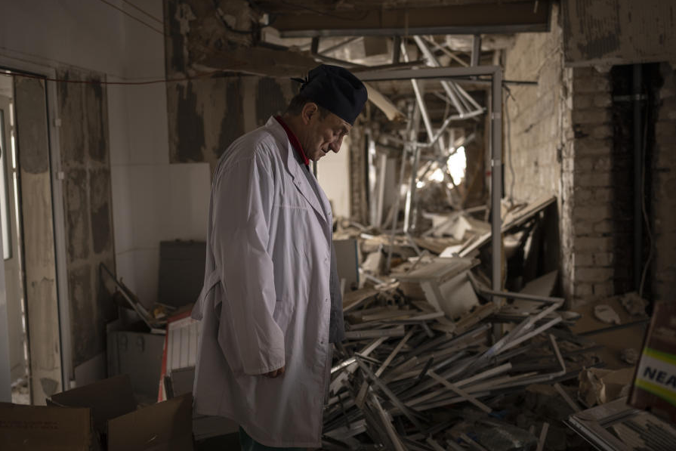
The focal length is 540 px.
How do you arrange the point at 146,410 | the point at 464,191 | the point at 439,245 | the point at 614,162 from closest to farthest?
the point at 146,410, the point at 614,162, the point at 439,245, the point at 464,191

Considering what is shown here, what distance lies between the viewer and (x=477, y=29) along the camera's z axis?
442 cm

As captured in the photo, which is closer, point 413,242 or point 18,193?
point 18,193

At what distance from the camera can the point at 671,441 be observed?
171 centimetres

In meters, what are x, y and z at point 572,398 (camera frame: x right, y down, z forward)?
(1.31, 0.97, 3.03)

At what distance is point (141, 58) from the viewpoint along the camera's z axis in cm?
412

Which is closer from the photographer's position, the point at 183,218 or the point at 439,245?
the point at 183,218

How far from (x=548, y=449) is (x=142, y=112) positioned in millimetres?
3523

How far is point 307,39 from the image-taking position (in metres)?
5.75

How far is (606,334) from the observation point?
3674 millimetres

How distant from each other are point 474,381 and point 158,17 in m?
3.40

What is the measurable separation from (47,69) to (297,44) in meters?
2.99

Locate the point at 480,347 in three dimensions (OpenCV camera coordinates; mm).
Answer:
(899, 771, 3413)

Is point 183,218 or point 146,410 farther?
point 183,218

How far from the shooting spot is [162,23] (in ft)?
13.4

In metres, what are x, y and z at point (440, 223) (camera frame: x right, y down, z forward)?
(1.72, -0.02, 9.06)

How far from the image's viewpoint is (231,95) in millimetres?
4073

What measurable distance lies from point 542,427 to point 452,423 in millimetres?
486

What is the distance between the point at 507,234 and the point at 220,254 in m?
4.04

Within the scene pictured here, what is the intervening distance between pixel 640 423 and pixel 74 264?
129 inches

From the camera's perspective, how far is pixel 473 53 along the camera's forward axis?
4713 mm

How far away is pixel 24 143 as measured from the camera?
10.9 feet

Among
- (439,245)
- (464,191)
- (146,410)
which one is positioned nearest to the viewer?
(146,410)
